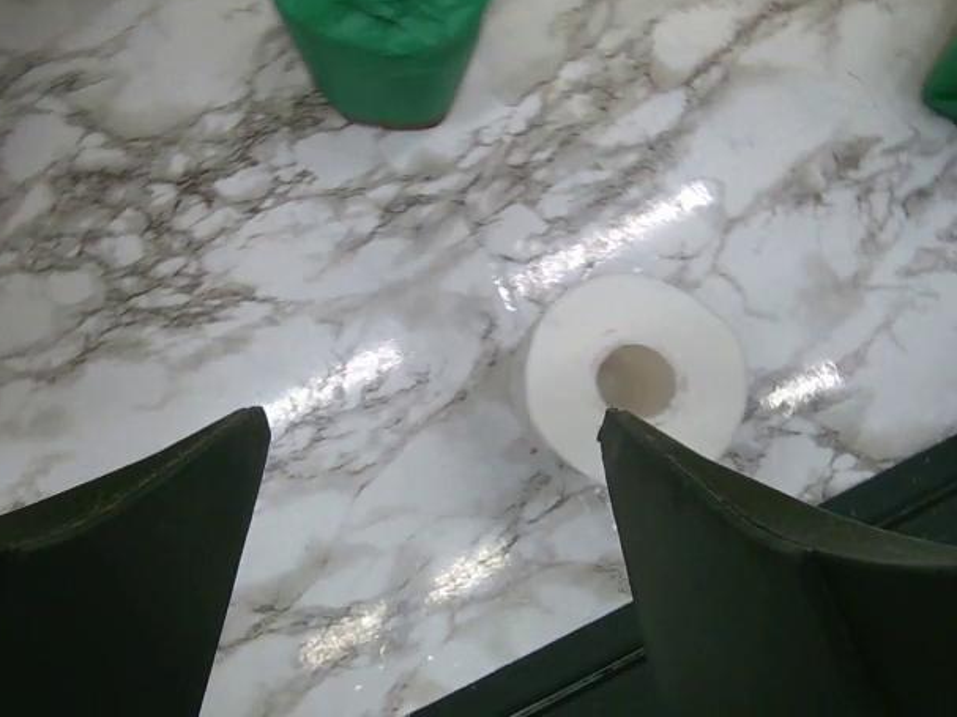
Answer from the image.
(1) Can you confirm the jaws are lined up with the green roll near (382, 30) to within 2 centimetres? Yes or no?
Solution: No.
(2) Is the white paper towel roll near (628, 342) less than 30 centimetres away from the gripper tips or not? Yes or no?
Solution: Yes.
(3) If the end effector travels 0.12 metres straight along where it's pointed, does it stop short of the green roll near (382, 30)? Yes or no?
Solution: Yes.
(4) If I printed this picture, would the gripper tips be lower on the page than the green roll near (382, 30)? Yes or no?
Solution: Yes.
